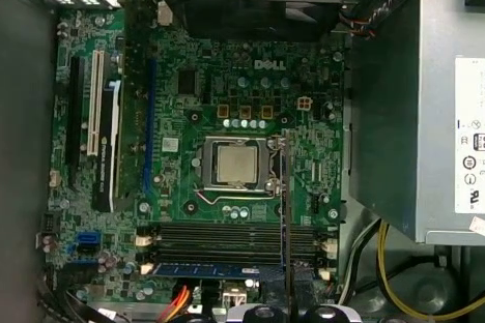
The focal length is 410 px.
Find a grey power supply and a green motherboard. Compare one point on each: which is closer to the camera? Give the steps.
Grey power supply: at (469, 139), depth: about 20.4 cm
Green motherboard: at (229, 97), depth: about 34.6 cm
Comparison: 20.4 < 34.6
Closer to the camera: grey power supply
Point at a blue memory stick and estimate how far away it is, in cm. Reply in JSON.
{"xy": [209, 269], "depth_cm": 32.3}
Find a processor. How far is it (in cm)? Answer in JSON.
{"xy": [237, 163], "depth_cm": 33.8}
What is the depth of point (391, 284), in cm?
34.9
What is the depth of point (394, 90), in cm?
24.3
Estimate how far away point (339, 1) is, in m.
0.206
